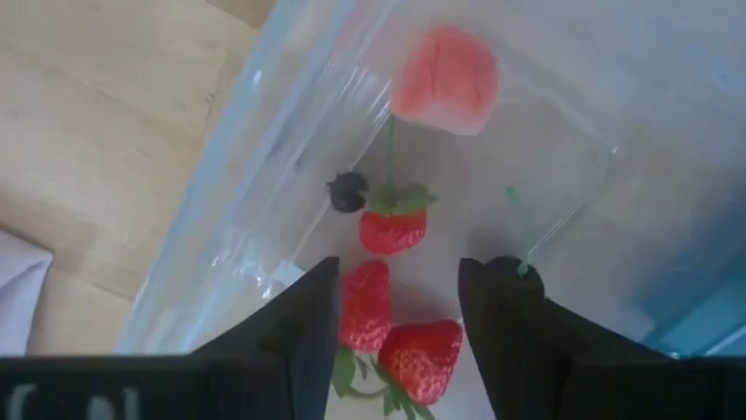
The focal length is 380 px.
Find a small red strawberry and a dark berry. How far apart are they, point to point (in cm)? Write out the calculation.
Small red strawberry: at (417, 355), depth ≈ 14.8 cm
Dark berry: at (347, 184), depth ≈ 14.7 cm
Offset in the image plane ≈ 7.1 cm
Depth offset = 14.8 − 14.7 = 0.1 cm
Distance = √(offset in the image plane² + depth offset²) = √(7.1² + 0.1²) = 7.1 cm
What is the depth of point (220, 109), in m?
0.142
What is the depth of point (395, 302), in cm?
17.0
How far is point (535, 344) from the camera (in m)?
0.065
